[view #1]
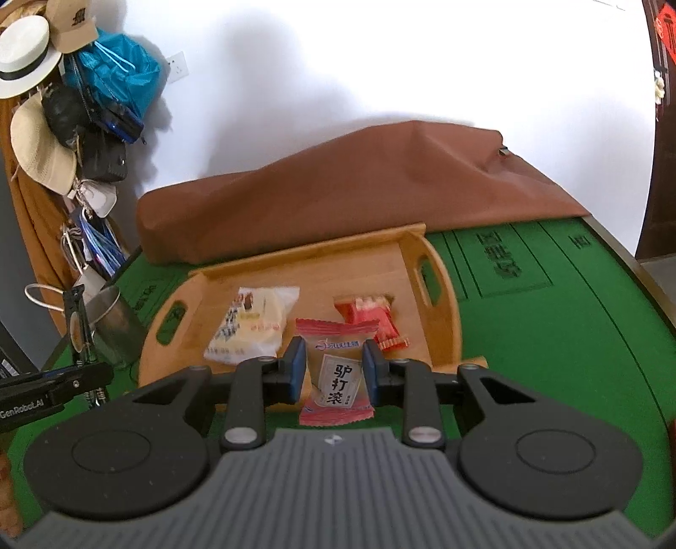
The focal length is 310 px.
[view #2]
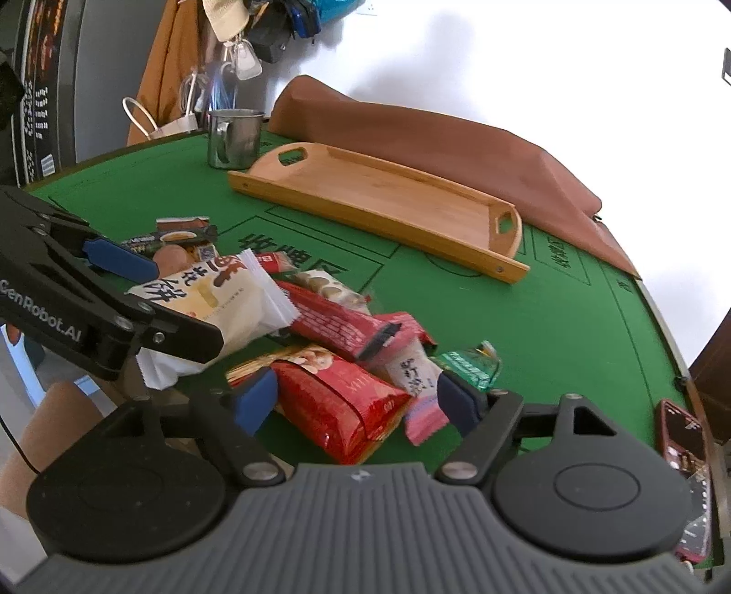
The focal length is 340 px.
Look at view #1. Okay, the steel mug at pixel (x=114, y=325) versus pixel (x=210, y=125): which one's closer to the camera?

The steel mug at pixel (x=114, y=325)

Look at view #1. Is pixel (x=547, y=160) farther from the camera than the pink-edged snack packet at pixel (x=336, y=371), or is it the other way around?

Pixel (x=547, y=160)

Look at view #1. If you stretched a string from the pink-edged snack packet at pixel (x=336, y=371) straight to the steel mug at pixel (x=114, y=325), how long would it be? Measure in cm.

36.2 centimeters

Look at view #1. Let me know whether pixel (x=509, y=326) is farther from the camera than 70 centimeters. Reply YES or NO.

NO

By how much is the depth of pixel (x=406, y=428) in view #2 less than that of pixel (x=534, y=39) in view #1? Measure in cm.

42.5 centimeters

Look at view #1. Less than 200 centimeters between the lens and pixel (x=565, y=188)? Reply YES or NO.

YES

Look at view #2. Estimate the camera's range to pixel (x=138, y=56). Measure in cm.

87.4 centimeters

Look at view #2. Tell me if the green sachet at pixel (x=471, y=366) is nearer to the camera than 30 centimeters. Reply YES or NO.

YES

